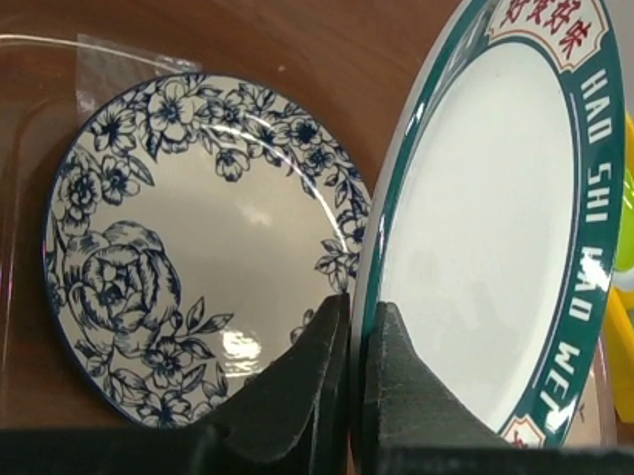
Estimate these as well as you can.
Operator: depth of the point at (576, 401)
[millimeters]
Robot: ~252 mm
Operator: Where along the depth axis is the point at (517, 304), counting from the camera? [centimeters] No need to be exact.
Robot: ~24 cm
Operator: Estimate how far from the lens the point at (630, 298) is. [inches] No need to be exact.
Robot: ~27 in
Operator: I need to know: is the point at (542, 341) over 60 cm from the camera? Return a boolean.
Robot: false
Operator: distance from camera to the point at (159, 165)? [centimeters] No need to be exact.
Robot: ~34 cm
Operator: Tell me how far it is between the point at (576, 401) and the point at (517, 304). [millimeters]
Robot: ~53 mm
